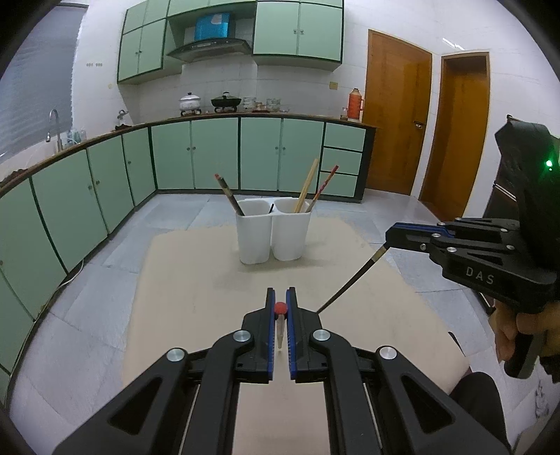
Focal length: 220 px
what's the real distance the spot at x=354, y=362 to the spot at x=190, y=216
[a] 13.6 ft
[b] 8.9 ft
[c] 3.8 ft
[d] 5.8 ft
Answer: d
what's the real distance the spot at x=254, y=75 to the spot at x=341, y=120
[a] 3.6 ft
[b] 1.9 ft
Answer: a
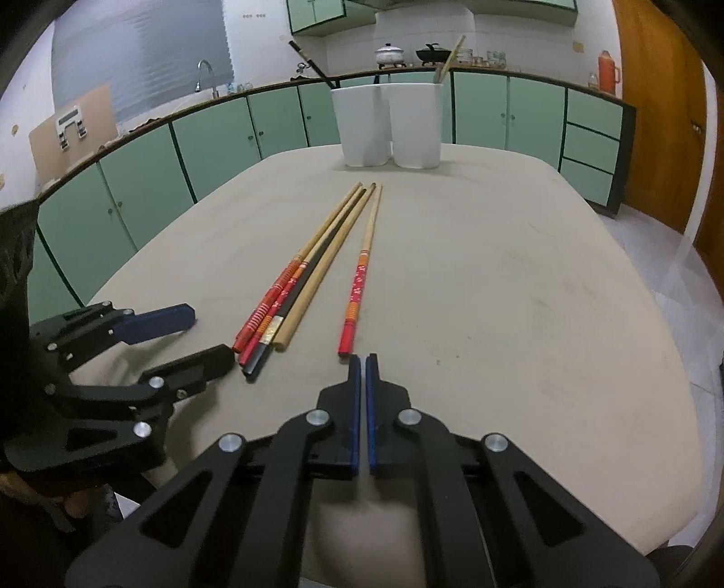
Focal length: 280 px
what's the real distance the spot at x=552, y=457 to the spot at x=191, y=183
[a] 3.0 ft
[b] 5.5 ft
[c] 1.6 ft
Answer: b
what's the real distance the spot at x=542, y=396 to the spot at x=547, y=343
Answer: 0.1 ft
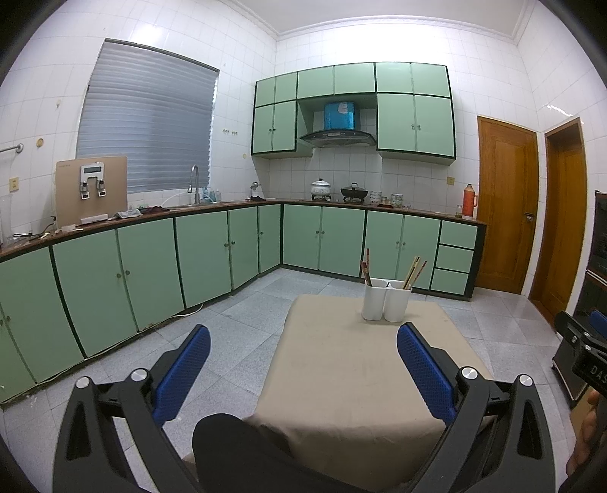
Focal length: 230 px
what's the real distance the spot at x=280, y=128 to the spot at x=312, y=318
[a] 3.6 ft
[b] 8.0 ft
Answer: b
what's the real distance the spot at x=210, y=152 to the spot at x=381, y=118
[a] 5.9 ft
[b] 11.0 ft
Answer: a
